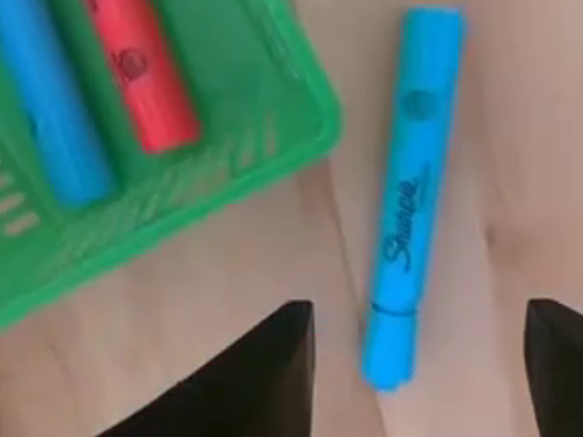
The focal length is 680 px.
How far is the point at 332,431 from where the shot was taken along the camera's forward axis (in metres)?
0.24

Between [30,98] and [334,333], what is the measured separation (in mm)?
122

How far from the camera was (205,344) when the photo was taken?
239 mm

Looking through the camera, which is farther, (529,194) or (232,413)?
(529,194)

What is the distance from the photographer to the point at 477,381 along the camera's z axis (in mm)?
238

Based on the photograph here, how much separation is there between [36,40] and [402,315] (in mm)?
137

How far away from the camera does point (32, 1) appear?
0.654 ft

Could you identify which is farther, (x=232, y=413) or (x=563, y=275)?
(x=563, y=275)

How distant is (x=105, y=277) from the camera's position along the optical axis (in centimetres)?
23.6

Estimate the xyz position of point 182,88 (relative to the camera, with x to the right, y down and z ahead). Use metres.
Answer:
(-0.032, -0.039, 0.207)

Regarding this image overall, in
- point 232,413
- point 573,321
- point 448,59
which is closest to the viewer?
point 232,413

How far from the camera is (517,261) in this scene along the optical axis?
0.745ft

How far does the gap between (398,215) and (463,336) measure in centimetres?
5.6

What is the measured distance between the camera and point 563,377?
0.284 feet

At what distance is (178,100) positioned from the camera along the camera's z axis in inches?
8.06

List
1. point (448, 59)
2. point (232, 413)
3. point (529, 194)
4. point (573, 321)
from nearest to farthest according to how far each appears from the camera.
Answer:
point (232, 413)
point (573, 321)
point (448, 59)
point (529, 194)

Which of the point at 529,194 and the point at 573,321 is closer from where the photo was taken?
the point at 573,321

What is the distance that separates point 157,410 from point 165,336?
172 mm

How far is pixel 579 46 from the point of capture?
0.21 m

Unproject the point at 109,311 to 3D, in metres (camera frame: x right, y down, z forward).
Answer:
(-0.061, 0.032, 0.238)

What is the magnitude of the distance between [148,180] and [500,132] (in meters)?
0.11

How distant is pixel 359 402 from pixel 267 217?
75mm

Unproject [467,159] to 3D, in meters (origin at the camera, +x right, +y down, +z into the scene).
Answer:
(0.059, -0.020, 0.220)
